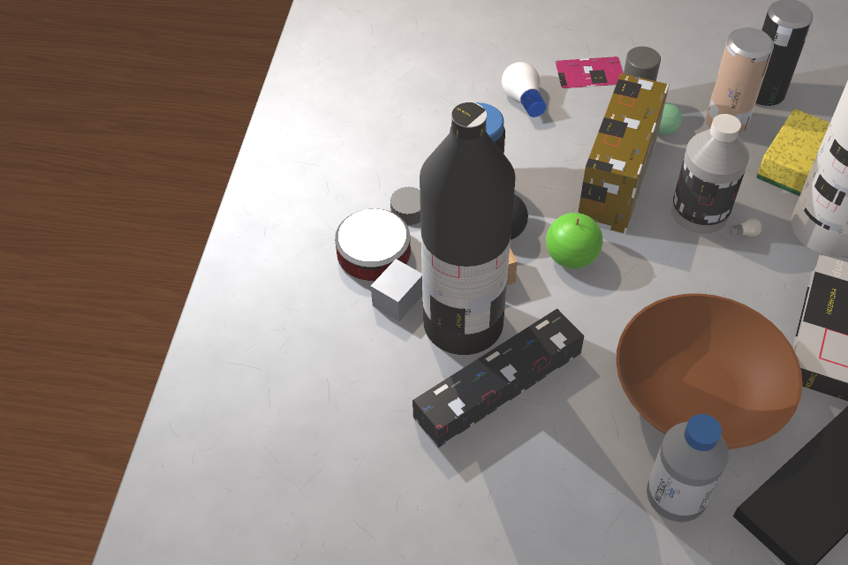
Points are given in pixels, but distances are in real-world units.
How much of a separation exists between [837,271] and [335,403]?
1.856ft

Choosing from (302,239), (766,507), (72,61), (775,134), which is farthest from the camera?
(72,61)

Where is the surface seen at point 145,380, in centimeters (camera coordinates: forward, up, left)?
(218.2, -20.7, 59.1)

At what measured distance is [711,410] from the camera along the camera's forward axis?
1054mm

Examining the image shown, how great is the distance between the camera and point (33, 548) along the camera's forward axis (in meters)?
1.96

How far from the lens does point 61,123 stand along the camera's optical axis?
265.3cm

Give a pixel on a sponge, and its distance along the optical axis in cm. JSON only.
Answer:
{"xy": [793, 152], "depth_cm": 122.2}

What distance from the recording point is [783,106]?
52.14 inches

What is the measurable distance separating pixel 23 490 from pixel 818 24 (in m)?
1.66

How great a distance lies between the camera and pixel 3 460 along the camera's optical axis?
6.801 ft

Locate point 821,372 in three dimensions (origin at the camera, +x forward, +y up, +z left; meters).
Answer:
(1.049, -0.092, -0.406)

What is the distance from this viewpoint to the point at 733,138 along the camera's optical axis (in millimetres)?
1103

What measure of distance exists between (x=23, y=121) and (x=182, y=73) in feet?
1.40

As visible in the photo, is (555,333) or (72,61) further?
(72,61)

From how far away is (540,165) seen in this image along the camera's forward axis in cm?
126.8

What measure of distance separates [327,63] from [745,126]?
552 mm

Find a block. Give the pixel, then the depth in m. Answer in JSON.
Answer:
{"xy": [397, 290], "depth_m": 1.111}

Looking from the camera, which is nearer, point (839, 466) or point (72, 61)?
point (839, 466)

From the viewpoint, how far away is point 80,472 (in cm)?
205.4
